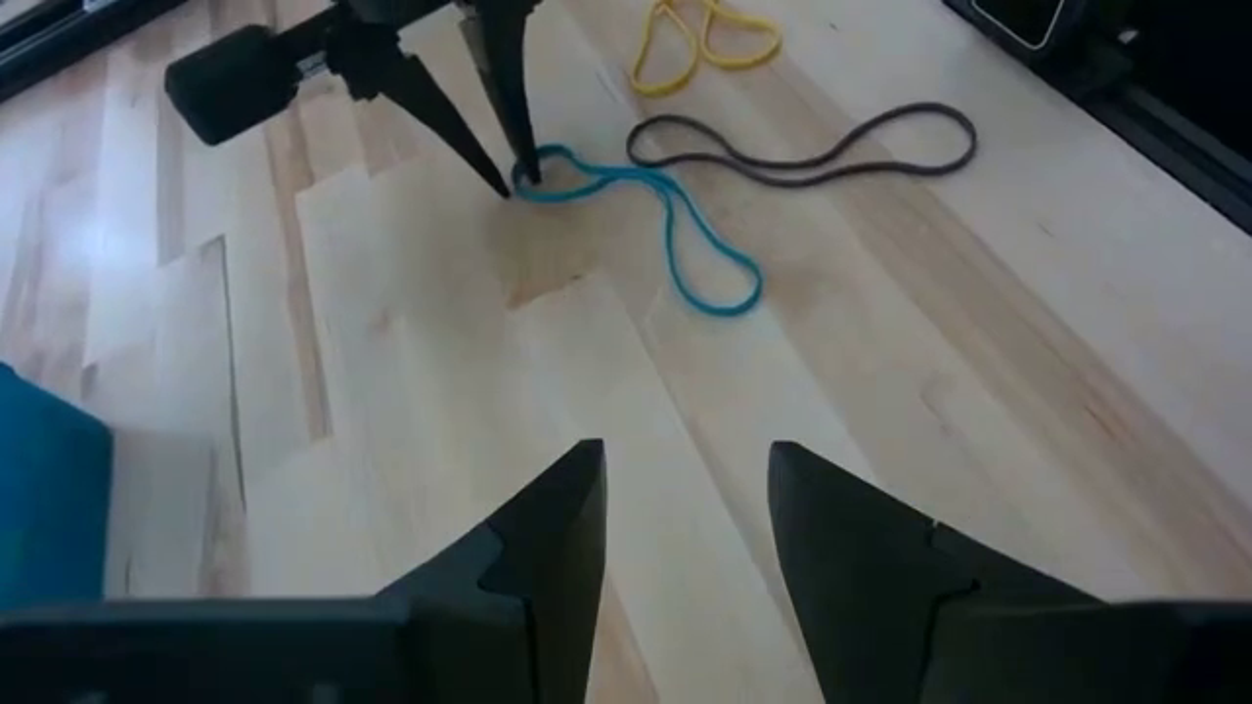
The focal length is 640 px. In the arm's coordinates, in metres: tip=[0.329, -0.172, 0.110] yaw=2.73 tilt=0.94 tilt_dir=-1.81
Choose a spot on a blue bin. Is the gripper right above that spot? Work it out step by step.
Blue bin: at (53, 440)
Where the gripper would land: (741, 595)
Error right in the picture ≈ -0.279 m
Error up in the picture ≈ 0.069 m
Picture right, in the arm's axes = (cos(yaw), sin(yaw)) = (cos(2.73), sin(2.73)) = (-0.916, 0.400)
Picture up, in the arm's axes = (-sin(yaw), cos(yaw)) = (-0.400, -0.916)
Move = error right * picture right + error up * picture up = -0.279 * (-0.916, 0.400) + 0.069 * (-0.400, -0.916) = (0.228, -0.175) m
New position = tip + move = (0.329, -0.172) + (0.228, -0.175) = (0.557, -0.347) m
Length of the move = sqrt(0.228^2 + (-0.175)^2) = 0.287 m
Lined up (within 0.02 m)? 0.287 >= 0.02, so no
